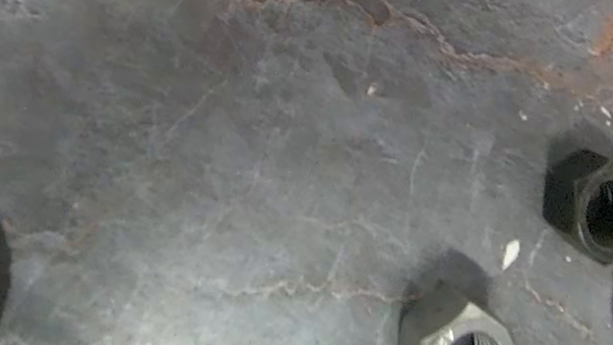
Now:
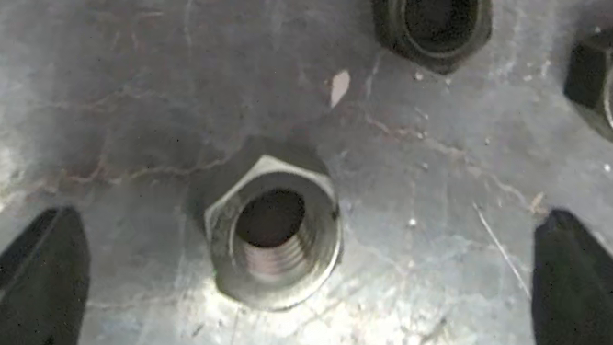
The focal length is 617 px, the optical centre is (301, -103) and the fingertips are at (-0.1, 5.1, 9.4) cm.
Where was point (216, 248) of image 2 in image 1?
out of view
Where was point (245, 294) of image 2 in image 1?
out of view
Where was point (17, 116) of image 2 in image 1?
[278, 222]
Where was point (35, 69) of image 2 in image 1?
[299, 186]
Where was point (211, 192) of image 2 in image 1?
[422, 325]
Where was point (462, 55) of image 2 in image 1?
out of view
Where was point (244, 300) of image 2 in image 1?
out of view
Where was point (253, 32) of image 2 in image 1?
[457, 193]
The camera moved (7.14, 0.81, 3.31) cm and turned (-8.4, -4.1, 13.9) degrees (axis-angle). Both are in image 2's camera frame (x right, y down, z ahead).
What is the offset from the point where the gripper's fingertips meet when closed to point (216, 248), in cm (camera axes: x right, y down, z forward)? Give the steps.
Match in image 1: out of view, so can't triangulate
Depth ~ 10.8 cm
Right of the camera ~ -1.5 cm
Down from the camera ~ 5.8 cm
Offset = (right, down, depth) - fingertips = (-1.5, 5.8, 10.8) - (-0.1, 5.1, 9.4) = (-1.4, 0.7, 1.4) cm
Between the fingers? maybe
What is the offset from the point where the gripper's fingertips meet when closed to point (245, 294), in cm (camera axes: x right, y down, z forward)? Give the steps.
Match in image 1: out of view, so can't triangulate
Depth ~ 10.9 cm
Right of the camera ~ -1.0 cm
Down from the camera ~ 6.6 cm
Offset = (right, down, depth) - fingertips = (-1.0, 6.6, 10.9) - (-0.1, 5.1, 9.4) = (-0.9, 1.5, 1.5) cm
Between the fingers? no
